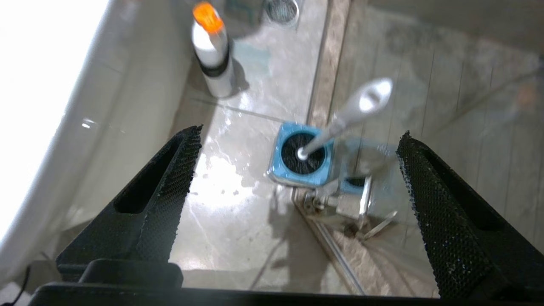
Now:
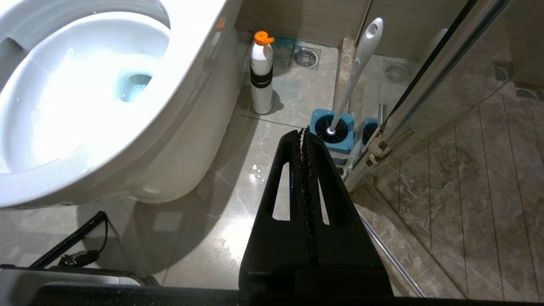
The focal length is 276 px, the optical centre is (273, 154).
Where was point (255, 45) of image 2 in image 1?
[196, 26]
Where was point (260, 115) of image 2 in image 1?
[218, 99]
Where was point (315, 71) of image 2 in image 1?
[294, 33]
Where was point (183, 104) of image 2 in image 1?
[64, 189]
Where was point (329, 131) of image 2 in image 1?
[300, 154]
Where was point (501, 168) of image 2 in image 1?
[496, 172]
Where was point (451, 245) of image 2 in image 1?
[423, 263]
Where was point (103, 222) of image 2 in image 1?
hidden
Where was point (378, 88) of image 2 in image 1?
[373, 63]
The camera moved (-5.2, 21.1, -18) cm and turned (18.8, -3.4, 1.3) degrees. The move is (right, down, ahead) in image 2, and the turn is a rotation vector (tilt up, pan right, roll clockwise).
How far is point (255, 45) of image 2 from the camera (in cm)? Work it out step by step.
In image 1: (196, 26)
Lens distortion: small
Without the rotation = (196, 26) rotated by (-18.8, 3.4, -1.3) degrees = (218, 127)
Parallax in y = 127 - 45 = 82 px
Pixels from centre = 127 - 154 = -27 px
Depth = (focal length * move down - pixels from centre * move ahead) / parallax = (276 * 21.1 - (-27) * (-18)) / 82 = (5823.6 - 486) / 82 = 5337.6 / 82 = 65.1 cm
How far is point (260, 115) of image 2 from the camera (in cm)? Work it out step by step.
In image 1: (218, 99)
Lens distortion: small
Without the rotation = (218, 99) rotated by (-18.8, 3.4, -1.3) degrees = (235, 192)
Parallax in y = 192 - 115 = 77 px
Pixels from centre = 192 - 154 = 38 px
Depth = (focal length * move down - pixels from centre * move ahead) / parallax = (276 * 21.1 - 38 * (-18)) / 77 = (5823.6 - (-684)) / 77 = 6507.6 / 77 = 84.5 cm
